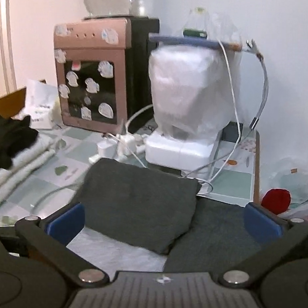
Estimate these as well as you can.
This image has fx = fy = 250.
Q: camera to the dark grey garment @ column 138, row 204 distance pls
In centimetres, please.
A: 34.4 centimetres.
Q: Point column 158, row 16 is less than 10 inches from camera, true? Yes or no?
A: No.
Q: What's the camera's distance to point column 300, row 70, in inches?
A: 23.6 inches.
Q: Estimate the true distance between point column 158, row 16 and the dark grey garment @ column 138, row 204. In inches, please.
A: 24.0 inches.
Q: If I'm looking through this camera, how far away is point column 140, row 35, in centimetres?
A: 62.9 centimetres.
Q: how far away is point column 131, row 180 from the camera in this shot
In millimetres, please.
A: 391 millimetres.
